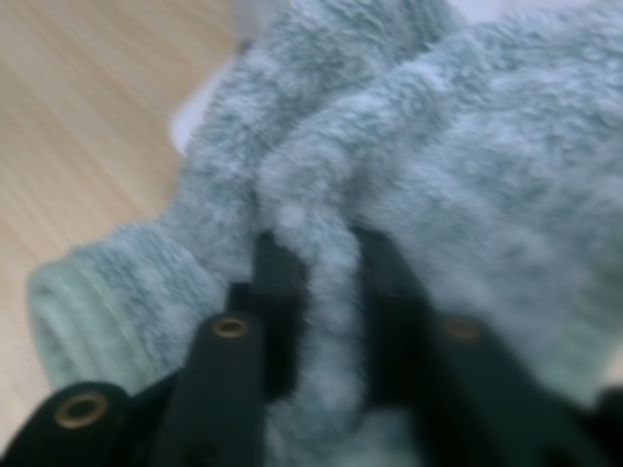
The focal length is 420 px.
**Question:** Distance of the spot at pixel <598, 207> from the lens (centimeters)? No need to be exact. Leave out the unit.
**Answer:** 9

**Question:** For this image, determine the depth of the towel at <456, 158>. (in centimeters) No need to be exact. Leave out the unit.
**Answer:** 10

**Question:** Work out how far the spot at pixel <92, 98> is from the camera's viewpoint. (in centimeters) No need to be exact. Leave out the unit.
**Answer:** 16

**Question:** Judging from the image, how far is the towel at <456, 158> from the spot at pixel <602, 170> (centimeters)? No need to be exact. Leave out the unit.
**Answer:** 3

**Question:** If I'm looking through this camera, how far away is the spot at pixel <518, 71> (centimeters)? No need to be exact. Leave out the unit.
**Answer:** 10

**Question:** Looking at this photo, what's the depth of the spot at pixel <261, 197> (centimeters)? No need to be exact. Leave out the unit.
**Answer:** 10

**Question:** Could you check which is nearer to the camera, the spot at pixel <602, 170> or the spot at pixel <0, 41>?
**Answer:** spot at pixel <602, 170>

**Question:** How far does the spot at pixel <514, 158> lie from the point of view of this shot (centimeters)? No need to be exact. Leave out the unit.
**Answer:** 9

